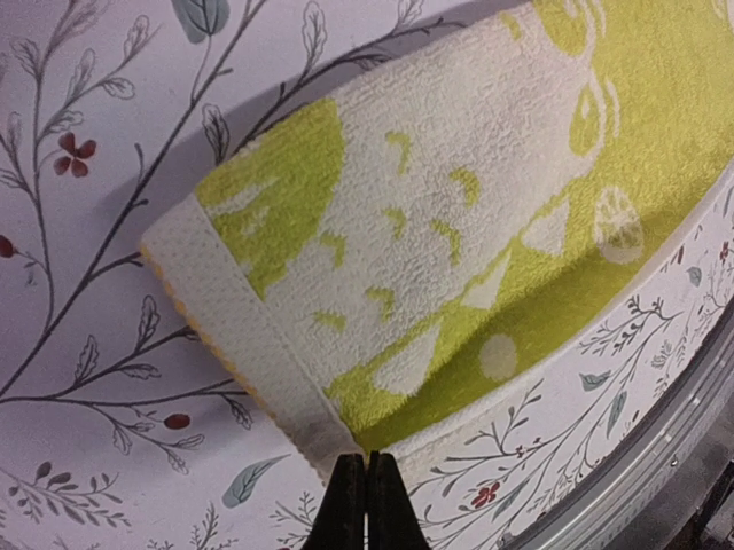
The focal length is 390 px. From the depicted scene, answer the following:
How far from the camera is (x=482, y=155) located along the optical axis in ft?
0.343

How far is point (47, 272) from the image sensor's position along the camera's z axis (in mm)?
80

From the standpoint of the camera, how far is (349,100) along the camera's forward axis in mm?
90

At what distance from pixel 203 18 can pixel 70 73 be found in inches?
1.46

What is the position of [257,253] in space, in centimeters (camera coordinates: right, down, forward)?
(-2.6, -0.4, 9.2)

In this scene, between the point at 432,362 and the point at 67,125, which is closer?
the point at 67,125

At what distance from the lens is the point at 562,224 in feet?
0.408

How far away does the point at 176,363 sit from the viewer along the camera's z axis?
0.098 m

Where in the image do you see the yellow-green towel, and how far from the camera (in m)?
[459,229], 0.108 m

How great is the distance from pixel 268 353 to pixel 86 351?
2.09 inches

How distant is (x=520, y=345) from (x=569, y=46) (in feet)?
0.350

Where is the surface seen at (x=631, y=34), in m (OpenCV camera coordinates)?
(0.112, -0.098, 0.117)

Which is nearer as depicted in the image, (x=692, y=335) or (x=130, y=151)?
(x=130, y=151)

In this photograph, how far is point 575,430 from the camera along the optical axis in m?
0.170

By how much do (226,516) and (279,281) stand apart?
93mm

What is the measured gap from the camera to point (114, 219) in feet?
0.275

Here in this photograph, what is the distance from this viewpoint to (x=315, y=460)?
0.366 ft

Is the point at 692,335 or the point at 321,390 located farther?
the point at 692,335
